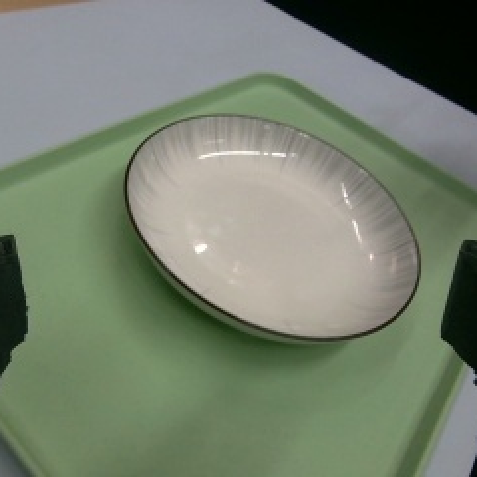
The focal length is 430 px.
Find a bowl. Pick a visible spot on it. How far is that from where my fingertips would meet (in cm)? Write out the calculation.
Where the fingertips would meet: at (229, 267), depth ≈ 11.4 cm
Bowl: at (273, 225), depth ≈ 28.7 cm
Forward = object depth − fingertip depth = 28.7 − 11.4 = 17.3 cm
Right of the fingertips ≈ 4.4 cm
Down from the fingertips ≈ -1.6 cm
Total distance = √(forward² + right² + down²) = √(17.3² + 4.4² + (-1.6)²) = 17.9 cm
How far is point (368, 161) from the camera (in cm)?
38.1
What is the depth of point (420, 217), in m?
0.342
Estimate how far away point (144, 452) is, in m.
0.181
